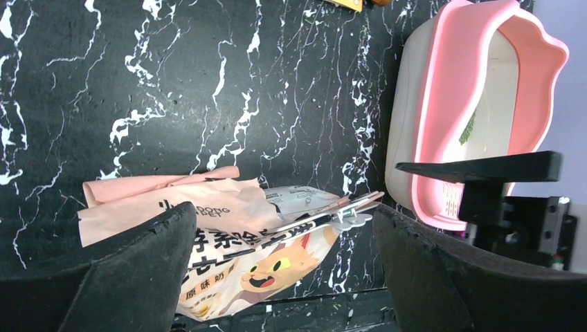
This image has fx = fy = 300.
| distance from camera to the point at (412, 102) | 18.2 inches. |
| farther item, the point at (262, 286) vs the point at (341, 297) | The point at (341, 297). |
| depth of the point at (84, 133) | 11.8 inches. |
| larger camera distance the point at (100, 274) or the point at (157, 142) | The point at (157, 142). |
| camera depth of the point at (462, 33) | 16.3 inches. |
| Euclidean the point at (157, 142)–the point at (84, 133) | 2.7 inches. |
